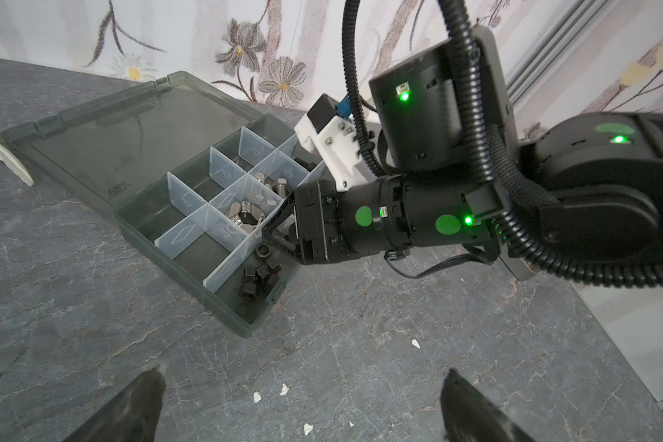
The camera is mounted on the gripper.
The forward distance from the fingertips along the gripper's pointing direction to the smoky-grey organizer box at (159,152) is 14.4 in.
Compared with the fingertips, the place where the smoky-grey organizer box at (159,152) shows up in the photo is higher.
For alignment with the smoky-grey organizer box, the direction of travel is left.
